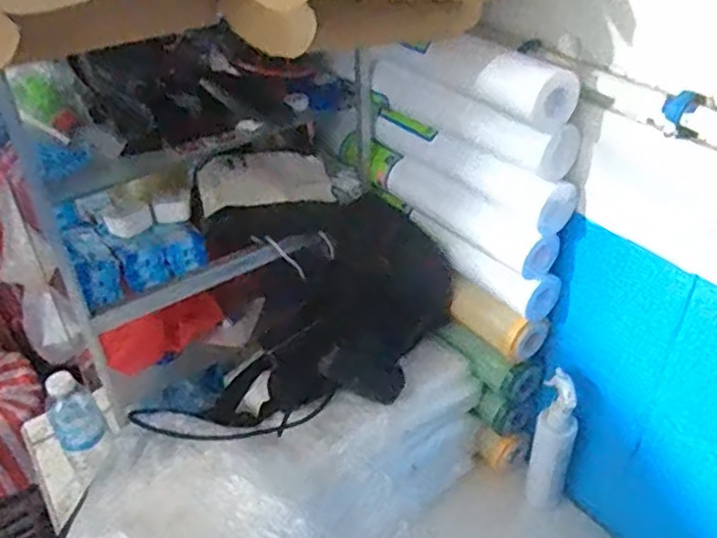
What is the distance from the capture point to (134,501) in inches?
29.99

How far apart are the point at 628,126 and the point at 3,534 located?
6.208 ft

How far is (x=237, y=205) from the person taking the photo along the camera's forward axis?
84.8cm

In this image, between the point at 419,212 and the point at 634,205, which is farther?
the point at 419,212

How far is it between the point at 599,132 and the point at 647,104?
5.6cm

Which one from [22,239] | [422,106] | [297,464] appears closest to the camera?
[297,464]

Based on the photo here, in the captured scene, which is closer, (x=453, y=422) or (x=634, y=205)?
(x=634, y=205)

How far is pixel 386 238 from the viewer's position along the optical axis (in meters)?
1.005

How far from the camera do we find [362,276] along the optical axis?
1018 millimetres

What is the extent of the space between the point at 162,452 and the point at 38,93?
43.0cm

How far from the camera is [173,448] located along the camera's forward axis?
30.53 inches

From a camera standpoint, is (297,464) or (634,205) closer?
(634,205)

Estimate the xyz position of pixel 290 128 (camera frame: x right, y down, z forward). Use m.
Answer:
(-0.092, -0.189, 0.895)

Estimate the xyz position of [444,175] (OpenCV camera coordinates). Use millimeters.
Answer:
(113, -123, 872)

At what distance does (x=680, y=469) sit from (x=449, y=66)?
543mm

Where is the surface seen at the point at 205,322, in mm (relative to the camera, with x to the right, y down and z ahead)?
(-216, 76, 943)

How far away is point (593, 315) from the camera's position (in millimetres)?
790

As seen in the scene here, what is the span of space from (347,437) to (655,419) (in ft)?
1.203

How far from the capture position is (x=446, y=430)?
897 millimetres

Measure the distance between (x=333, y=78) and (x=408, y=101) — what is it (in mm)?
102

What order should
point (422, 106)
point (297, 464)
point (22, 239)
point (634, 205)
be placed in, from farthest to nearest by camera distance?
point (22, 239), point (422, 106), point (297, 464), point (634, 205)

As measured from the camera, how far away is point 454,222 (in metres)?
0.878

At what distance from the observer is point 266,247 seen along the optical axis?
2.942 ft
